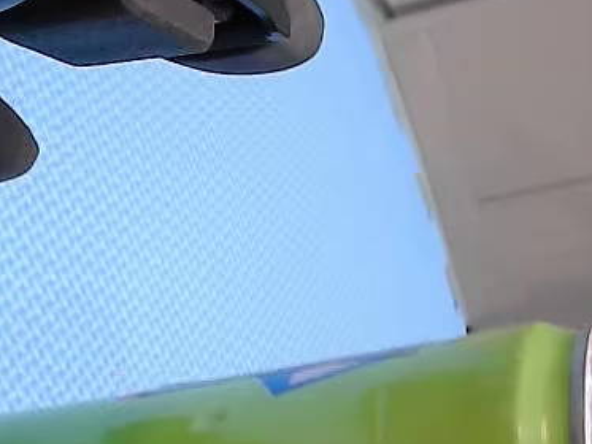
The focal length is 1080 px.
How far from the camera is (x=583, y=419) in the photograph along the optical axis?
0.125 metres

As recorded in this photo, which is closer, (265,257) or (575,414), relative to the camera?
(575,414)

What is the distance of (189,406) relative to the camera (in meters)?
0.157

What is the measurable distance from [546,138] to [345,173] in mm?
1980

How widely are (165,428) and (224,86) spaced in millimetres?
250

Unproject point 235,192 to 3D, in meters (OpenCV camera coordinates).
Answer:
(-0.021, -0.010, 0.378)

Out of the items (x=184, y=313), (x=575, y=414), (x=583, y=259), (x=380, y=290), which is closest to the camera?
(x=575, y=414)

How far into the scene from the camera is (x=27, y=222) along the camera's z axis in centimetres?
26.2

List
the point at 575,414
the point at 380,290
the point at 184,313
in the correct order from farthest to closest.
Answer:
the point at 380,290, the point at 184,313, the point at 575,414

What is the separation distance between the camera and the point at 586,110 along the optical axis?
232.9cm

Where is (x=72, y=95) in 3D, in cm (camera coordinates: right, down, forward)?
(-6.2, -3.6, 29.5)

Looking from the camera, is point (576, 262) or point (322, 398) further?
point (576, 262)

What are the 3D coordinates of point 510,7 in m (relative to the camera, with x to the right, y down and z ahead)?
(0.504, -0.496, 2.328)

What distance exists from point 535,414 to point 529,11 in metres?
2.307

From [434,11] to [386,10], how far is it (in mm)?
147

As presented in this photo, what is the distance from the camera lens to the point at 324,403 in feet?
0.472

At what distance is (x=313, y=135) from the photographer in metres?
0.463

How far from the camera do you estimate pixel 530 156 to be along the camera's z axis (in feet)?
7.875

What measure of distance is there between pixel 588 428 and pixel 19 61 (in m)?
0.197

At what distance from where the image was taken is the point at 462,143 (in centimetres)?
245.1

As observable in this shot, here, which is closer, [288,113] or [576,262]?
[288,113]

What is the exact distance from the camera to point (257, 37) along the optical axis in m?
0.154

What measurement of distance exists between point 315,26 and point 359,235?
0.321m
